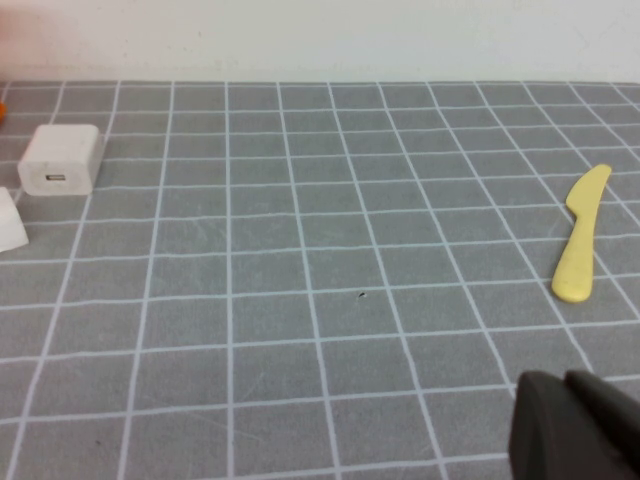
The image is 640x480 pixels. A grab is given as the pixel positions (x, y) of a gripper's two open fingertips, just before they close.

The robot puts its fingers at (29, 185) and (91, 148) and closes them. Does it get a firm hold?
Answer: No

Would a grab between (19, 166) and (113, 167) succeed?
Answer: Yes

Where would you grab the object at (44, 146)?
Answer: [[13, 195], [104, 140]]

